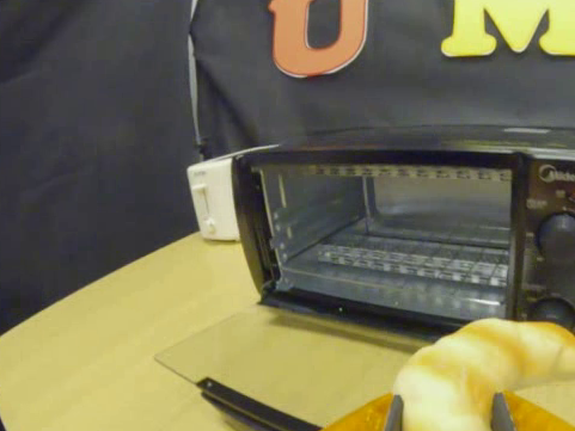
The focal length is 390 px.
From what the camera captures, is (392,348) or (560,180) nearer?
(560,180)

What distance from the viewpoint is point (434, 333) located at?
31.6 cm

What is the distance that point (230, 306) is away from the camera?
0.50 meters

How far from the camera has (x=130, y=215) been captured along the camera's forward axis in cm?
116.1

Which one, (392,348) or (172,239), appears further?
(172,239)

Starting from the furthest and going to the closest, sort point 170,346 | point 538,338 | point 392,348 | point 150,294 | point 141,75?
point 141,75 → point 150,294 → point 170,346 → point 392,348 → point 538,338

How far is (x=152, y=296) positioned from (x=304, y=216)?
12.13 inches

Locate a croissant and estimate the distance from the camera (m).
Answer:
(469, 406), 0.108 m

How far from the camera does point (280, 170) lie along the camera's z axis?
1.244 ft

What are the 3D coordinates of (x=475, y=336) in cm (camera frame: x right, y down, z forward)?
(7.6, 5.8, 14.0)

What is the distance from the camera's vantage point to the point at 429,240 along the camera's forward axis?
1.579 ft

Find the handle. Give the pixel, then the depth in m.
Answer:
(255,413), 0.230 m

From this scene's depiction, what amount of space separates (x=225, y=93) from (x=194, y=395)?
2.891 ft

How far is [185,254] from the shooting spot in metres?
0.75

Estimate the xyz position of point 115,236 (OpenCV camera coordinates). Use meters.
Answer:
(-0.575, 0.059, 1.163)

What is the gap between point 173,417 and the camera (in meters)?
0.31

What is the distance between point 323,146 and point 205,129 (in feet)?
2.68

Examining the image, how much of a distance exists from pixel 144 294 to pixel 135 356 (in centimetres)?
18.8

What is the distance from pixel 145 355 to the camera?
42.3cm

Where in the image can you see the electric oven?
[422, 222]
